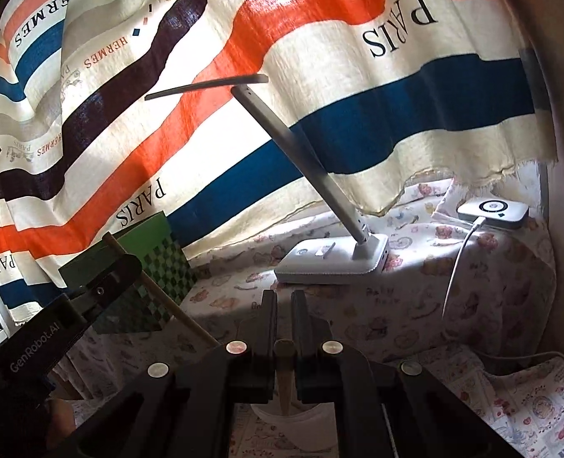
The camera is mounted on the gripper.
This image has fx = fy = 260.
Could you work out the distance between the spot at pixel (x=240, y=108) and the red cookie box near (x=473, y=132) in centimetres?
not visible
Point to a white desk lamp, then give the depth in centimetres.
(x=333, y=260), 27.6 cm
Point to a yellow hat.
not in frame
